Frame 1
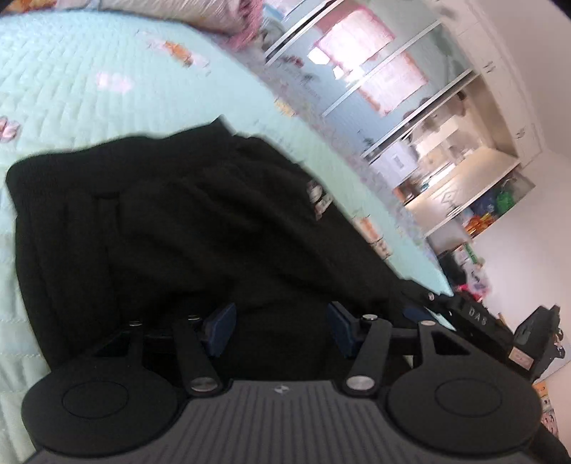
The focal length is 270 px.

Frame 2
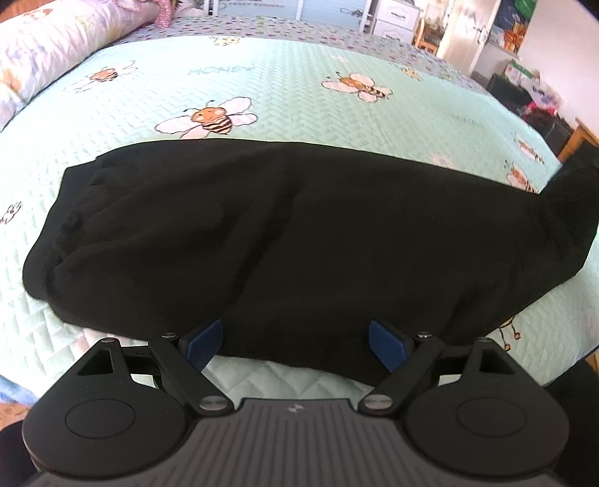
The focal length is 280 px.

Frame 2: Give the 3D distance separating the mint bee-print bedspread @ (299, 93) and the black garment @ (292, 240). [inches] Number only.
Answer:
12.7
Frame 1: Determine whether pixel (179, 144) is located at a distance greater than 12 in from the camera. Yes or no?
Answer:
no
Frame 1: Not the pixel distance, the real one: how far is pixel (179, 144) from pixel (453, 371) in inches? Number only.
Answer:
8.4
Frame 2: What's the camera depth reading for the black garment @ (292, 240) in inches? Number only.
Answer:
8.3
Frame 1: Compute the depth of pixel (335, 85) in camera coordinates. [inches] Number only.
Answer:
81.2
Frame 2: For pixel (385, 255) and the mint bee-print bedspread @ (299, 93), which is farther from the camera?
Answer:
mint bee-print bedspread @ (299, 93)
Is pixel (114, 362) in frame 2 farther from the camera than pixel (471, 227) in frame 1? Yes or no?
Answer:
no
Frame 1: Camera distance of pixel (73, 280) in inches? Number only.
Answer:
3.4
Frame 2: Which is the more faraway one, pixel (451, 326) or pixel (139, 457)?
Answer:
pixel (451, 326)
